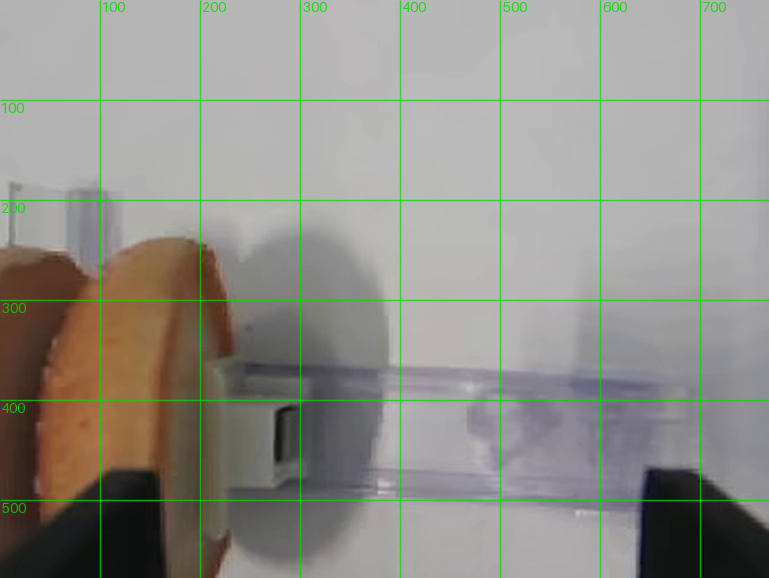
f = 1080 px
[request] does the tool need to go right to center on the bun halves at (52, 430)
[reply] No
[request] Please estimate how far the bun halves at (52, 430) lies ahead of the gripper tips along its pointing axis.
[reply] Approximately 82 mm
